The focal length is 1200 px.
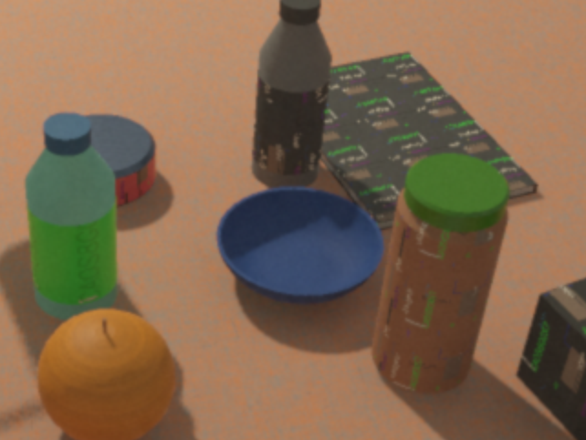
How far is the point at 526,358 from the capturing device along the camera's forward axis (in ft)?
2.587

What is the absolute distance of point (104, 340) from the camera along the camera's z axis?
692 millimetres

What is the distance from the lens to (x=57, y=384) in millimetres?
687

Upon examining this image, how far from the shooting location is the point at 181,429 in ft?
2.442

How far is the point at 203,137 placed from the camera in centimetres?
99.0

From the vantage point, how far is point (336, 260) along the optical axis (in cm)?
87.7

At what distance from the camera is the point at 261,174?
943 millimetres
